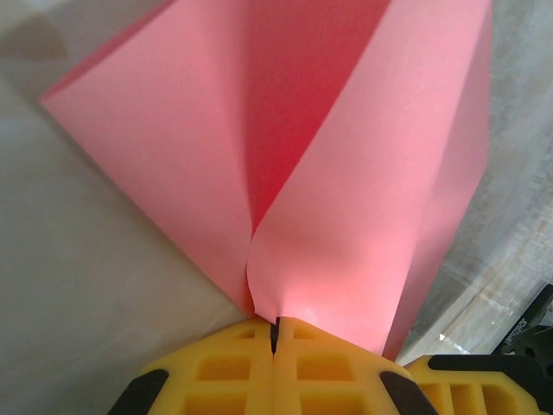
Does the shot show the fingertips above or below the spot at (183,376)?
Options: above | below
above

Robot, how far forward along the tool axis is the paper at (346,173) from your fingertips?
13 mm

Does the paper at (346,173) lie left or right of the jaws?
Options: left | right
right

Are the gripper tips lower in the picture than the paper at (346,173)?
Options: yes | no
yes

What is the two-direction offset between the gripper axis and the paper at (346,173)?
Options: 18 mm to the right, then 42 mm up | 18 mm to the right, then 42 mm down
18 mm to the right, then 42 mm up

